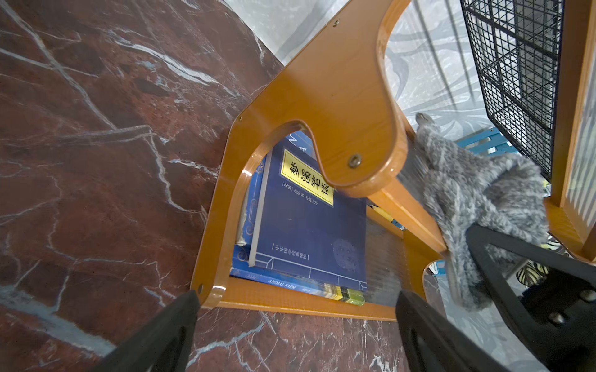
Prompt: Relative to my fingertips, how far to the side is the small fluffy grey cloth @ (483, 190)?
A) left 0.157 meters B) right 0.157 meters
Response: B)

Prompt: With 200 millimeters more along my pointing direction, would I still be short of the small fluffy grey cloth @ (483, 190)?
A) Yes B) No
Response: B)

